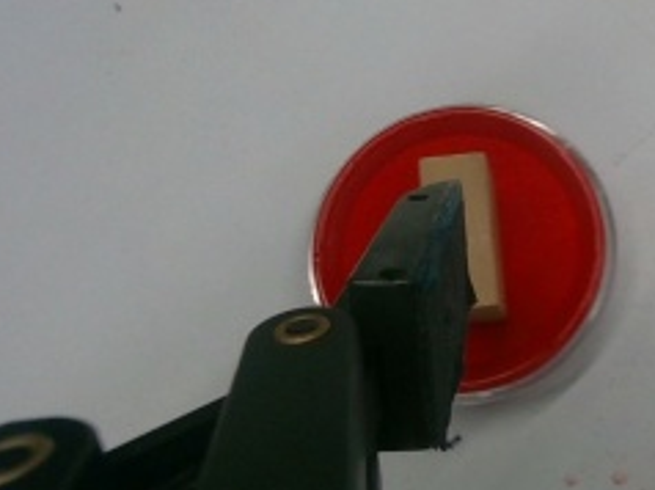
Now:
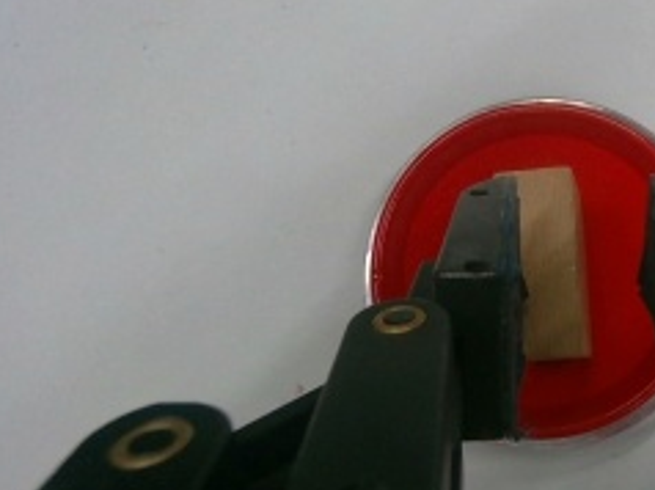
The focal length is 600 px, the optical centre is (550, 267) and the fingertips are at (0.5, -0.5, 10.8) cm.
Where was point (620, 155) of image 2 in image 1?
[528, 149]
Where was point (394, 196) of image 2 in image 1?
[335, 190]
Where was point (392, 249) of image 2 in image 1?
[332, 235]
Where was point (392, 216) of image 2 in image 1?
[332, 207]
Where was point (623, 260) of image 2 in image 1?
[532, 235]
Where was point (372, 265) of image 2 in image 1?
[315, 250]
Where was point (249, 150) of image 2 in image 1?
[203, 158]
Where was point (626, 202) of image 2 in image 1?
[534, 188]
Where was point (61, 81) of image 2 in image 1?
[30, 104]
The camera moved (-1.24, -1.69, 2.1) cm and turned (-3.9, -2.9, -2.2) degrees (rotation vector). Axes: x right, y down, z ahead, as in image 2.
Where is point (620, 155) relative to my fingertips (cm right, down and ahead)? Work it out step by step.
Same point in image 1: (528, 149)
Lens distortion: small
Corrected for the turn = (528, 149) rotated by (3.9, 2.9, 2.2) degrees = (564, 106)
Disparity in x = 564 - 620 = -56 px
Pixels from centre = 564 - 550 = 14 px
Depth = (focal length * move right - pixels from centre * move ahead) / disparity = (600 * (-1.24) - 14 * 2.1) / (-56) = (-744 - 29.4) / (-56) = -773.4 / (-56) = 13.8 cm
Right of the camera = (x - centre x) * depth / focal length = (620 - 550) * 13.8 / 600 = 1.6 cm
Down from the camera = (y - centre y) * depth / focal length = (155 - 267) * 13.8 / 600 = -2.6 cm
From the fingertips = (right, down, depth) - fingertips = (1.6, -2.6, 13.8) - (0.5, -0.5, 10.8) = (1.1, -2.1, 3.0) cm
Between the fingers? no
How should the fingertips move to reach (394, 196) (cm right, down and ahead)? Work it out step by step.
Same point in image 1: (335, 190)
Lens distortion: small
Corrected for the turn = (335, 190) rotated by (3.9, 2.9, 2.2) degrees = (370, 142)
Disparity in y = 142 - 196 = -54 px
Pixels from centre = 142 - 267 = -125 px
Depth = (focal length * move down - pixels from centre * move ahead) / disparity = (600 * (-1.69) - (-125) * 2.1) / (-54) = (-1014 - (-262.5)) / (-54) = -751.5 / (-54) = 13.9 cm
Right of the camera = (x - centre x) * depth / focal length = (394 - 550) * 13.9 / 600 = -3.6 cm
Down from the camera = (y - centre y) * depth / focal length = (196 - 267) * 13.9 / 600 = -1.6 cm
From the fingertips = (right, down, depth) - fingertips = (-3.6, -1.6, 13.9) - (0.5, -0.5, 10.8) = (-4.1, -1.1, 3.1) cm
Between the fingers? no
